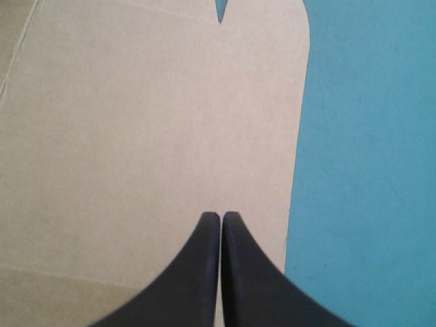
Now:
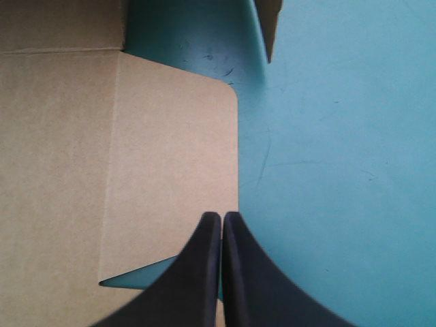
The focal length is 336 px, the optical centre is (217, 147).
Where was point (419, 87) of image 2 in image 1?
[389, 268]
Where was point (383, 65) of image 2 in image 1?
[365, 243]
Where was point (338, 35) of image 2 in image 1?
[333, 207]
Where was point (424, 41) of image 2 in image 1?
[400, 227]
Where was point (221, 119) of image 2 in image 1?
hidden
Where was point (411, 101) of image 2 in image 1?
[381, 280]
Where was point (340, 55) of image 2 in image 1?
[333, 226]
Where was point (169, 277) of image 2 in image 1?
on the gripper
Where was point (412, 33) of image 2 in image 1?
[391, 218]
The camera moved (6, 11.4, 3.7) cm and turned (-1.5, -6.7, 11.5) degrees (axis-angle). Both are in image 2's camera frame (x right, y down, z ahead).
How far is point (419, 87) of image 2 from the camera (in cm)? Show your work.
Same point in image 1: (389, 268)
Lens distortion: small
Without the rotation = (389, 268) rotated by (1.5, 6.7, -11.5) degrees = (462, 224)
Parallax in y = 224 − 87 = 137 px
Pixels from centre = 224 − 147 = 77 px
Depth = (focal length × move down − pixels from centre × move ahead) ÷ parallax = (336 × 11.4 − 77 × 3.7) ÷ 137 = (3830.4 − 284.9) ÷ 137 = 3545.5 ÷ 137 = 25.9 cm
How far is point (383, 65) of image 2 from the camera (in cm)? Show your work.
Same point in image 1: (365, 243)
Lens distortion: small
Without the rotation = (365, 243) rotated by (1.5, 6.7, -11.5) degrees = (430, 202)
Parallax in y = 202 − 65 = 137 px
Pixels from centre = 202 − 147 = 55 px
Depth = (focal length × move down − pixels from centre × move ahead) ÷ parallax = (336 × 11.4 − 55 × 3.7) ÷ 137 = (3830.4 − 203.5) ÷ 137 = 3626.9 ÷ 137 = 26.5 cm
